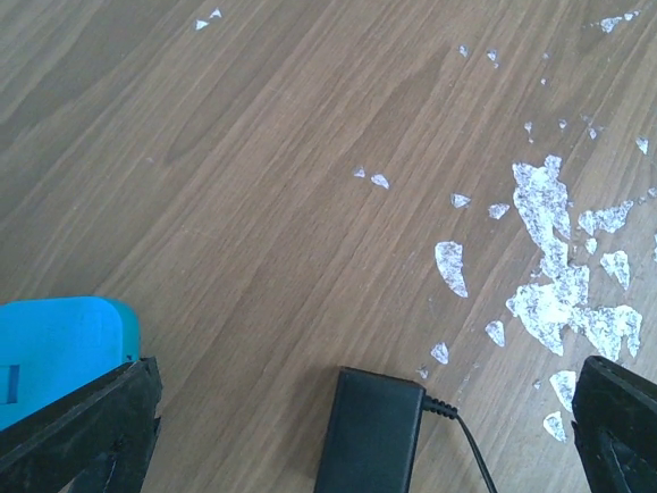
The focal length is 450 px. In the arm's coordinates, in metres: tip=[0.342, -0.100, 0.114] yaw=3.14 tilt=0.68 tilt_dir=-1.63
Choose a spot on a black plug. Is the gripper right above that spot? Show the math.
Black plug: pixel (369, 445)
Where the gripper would land: (355, 363)
Gap right in the image: about 0.004 m
Gap up in the image: about -0.029 m
Image right, in the arm's axes = (cos(yaw), sin(yaw)) = (cos(3.14), sin(3.14)) = (-1.000, 0.002)
Image up, in the arm's axes = (-sin(yaw), cos(yaw)) = (-0.002, -1.000)
Move = gap right * image right + gap up * image up = 0.004 * (-1.000, 0.002) + (-0.029) * (-0.002, -1.000) = (-0.004, 0.029) m
Target = tip + move = (0.342, -0.100) + (-0.004, 0.029) = (0.338, -0.071) m
Distance to move = sqrt((-0.004)^2 + 0.029^2) = 0.029 m
Lined up (within 0.02 m)? 0.029 >= 0.02, so no
